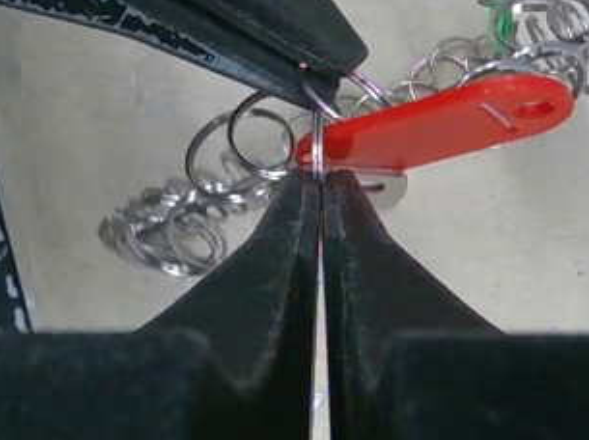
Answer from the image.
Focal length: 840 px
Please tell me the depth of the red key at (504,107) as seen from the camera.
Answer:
0.17 meters.
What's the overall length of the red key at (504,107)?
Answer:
0.05 meters.
